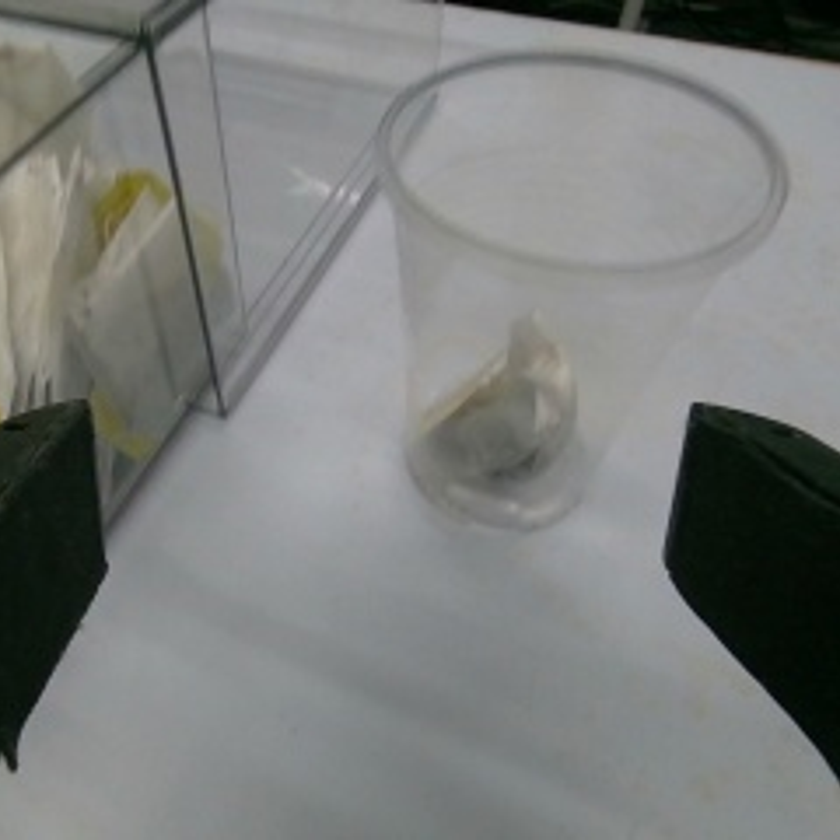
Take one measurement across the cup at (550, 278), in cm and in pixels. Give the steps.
Real size: about 6.3 cm
Opposite edges: (374, 154), (660, 356)
Size in the image = sqrt((660 - 374)^2 + (356 - 154)^2) = 350 px
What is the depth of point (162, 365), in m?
0.189
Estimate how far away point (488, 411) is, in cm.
15.7
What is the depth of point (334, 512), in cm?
20.0
